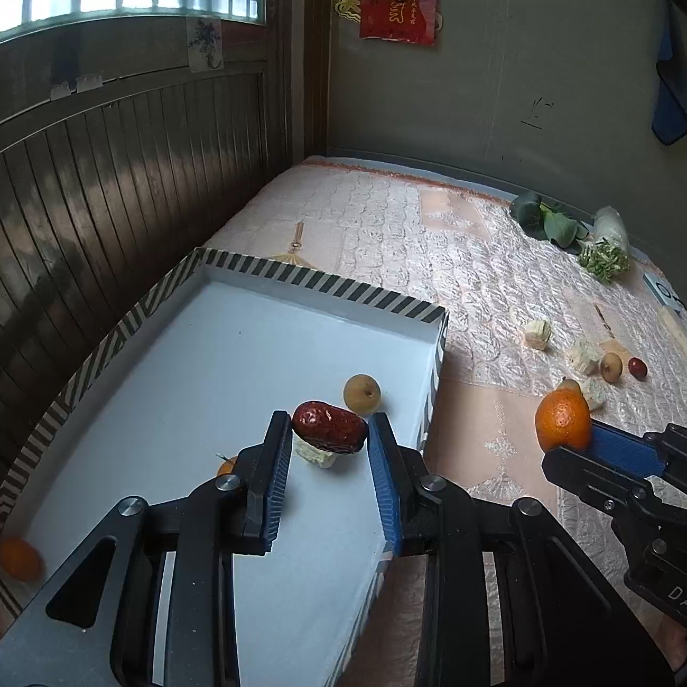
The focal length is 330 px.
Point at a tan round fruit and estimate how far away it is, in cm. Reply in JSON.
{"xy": [362, 395], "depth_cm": 19.6}
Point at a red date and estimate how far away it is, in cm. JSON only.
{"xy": [330, 428], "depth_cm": 11.9}
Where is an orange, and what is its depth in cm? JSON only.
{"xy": [562, 418], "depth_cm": 11.5}
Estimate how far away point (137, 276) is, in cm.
31.8
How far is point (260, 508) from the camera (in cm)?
7.2
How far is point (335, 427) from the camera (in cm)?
11.9
